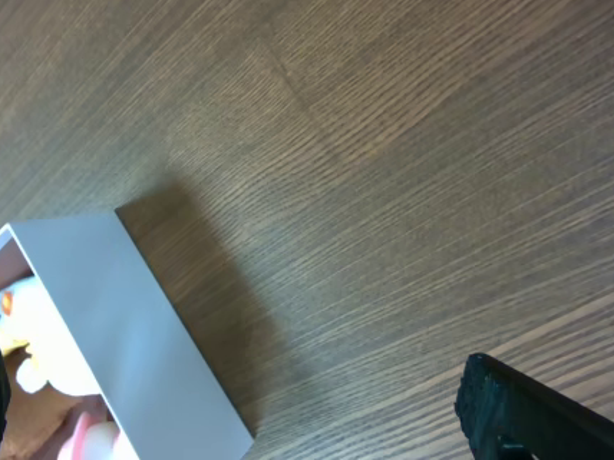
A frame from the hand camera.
Straight-line distance, gripper fingertips to the white toy seen at 17,321?
A) 106 centimeters
B) 67 centimeters
C) 42 centimeters
D) 26 centimeters
=> D
